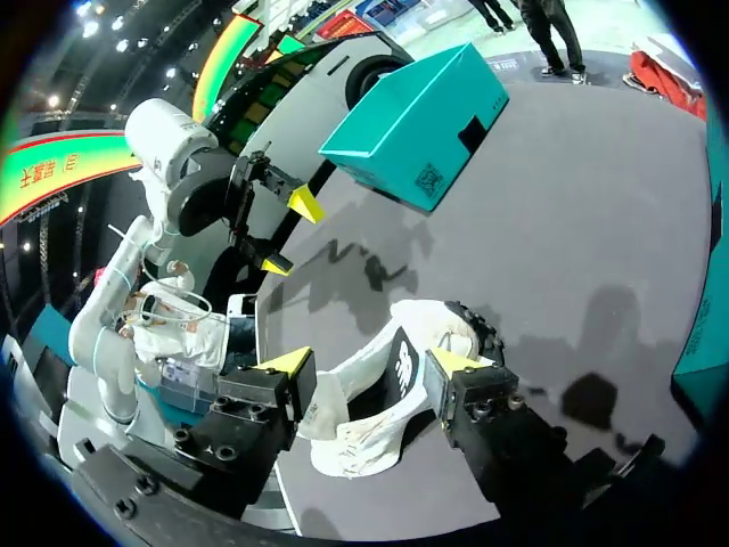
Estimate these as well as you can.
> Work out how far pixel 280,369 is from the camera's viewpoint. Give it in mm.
84 millimeters
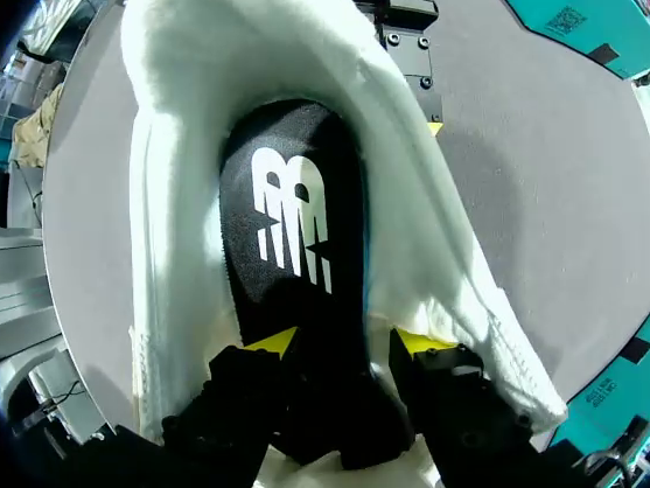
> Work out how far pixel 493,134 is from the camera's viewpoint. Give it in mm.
121 millimeters
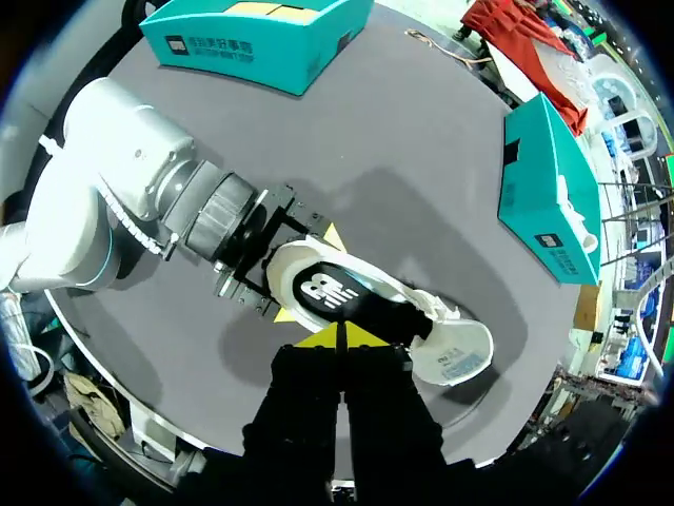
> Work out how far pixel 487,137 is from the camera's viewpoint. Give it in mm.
356 millimeters
